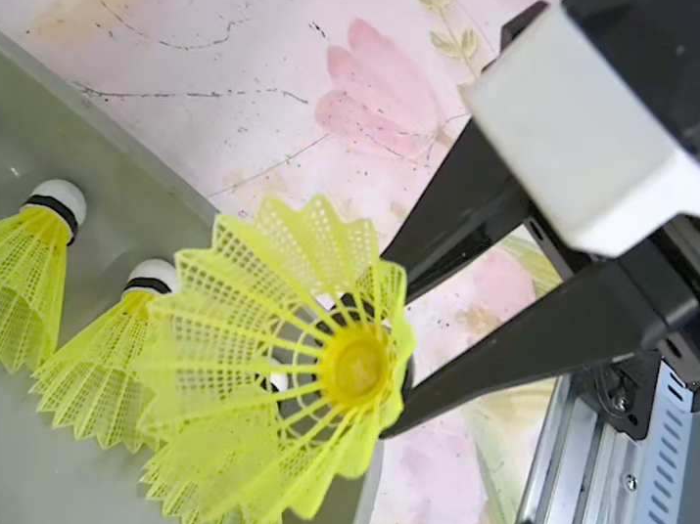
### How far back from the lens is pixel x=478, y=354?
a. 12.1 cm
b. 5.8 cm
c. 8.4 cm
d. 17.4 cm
d.

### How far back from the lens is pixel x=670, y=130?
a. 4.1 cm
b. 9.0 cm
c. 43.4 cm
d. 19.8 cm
b.

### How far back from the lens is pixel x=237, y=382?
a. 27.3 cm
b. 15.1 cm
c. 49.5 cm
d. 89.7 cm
b.

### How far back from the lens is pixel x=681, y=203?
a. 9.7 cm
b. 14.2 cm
a.

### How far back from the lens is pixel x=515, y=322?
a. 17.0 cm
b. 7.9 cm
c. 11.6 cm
a.

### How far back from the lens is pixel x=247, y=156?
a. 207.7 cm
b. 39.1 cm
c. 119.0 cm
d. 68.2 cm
b.

